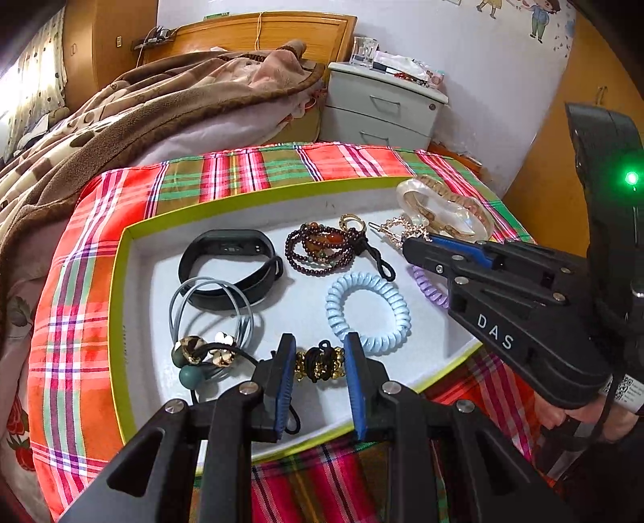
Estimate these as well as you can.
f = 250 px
Between the surface at (x=387, y=150) and the surface at (x=446, y=83), the lens is nearest to the surface at (x=387, y=150).
A straight line from the surface at (x=428, y=155) to the surface at (x=387, y=150) would be 9.0 cm long.
The 3D distance between the surface at (x=172, y=190) and the surface at (x=465, y=127) comes to 122.3 cm.
From the lens, the surface at (x=172, y=190) is about 19.3 cm away.
